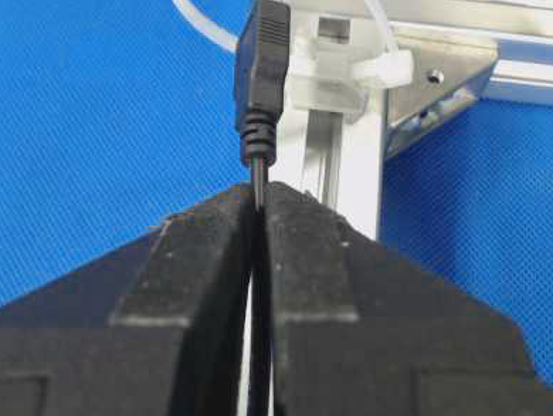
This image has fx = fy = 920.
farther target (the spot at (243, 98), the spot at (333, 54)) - The spot at (333, 54)
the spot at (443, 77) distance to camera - 23 cm
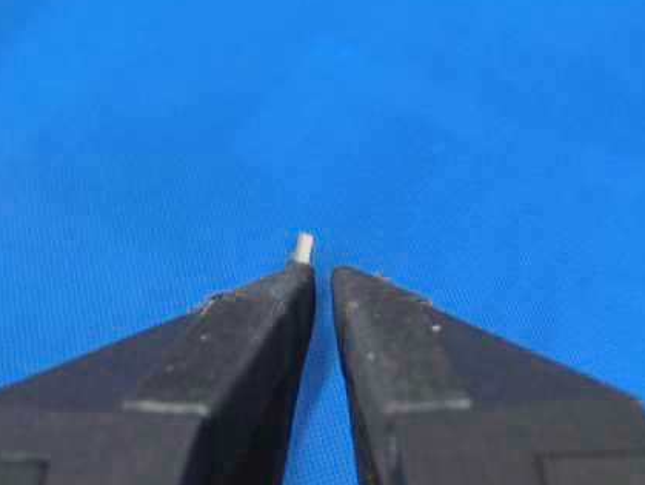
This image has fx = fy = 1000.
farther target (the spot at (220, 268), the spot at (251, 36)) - The spot at (251, 36)
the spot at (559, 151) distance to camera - 32 cm
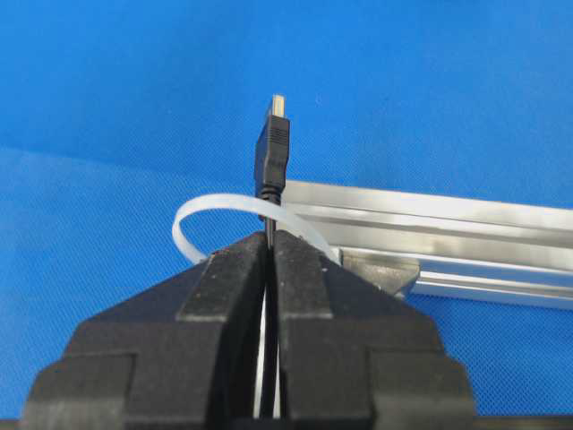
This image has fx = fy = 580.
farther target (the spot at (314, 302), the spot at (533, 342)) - The spot at (533, 342)
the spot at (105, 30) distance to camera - 30 cm
